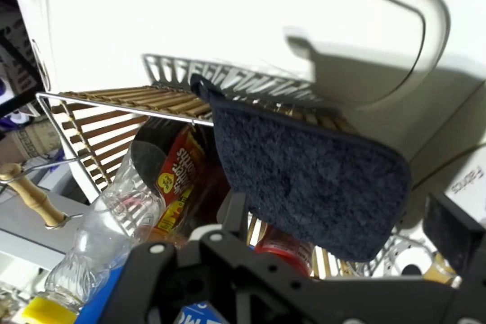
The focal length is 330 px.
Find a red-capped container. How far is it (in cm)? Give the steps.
Pixel: (287, 249)
Endpoints: (262, 237), (311, 261)
Size in pixels = sqrt((311 - 262)**2 + (261 - 237)**2) = 55 px
Actual size ~ 6.2 cm
Distance = focal length * actual size / size in pixels = 330 * 6.2 / 55 = 37.2 cm
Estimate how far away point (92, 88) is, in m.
0.436
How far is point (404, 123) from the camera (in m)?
0.341
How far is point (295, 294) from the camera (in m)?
0.082
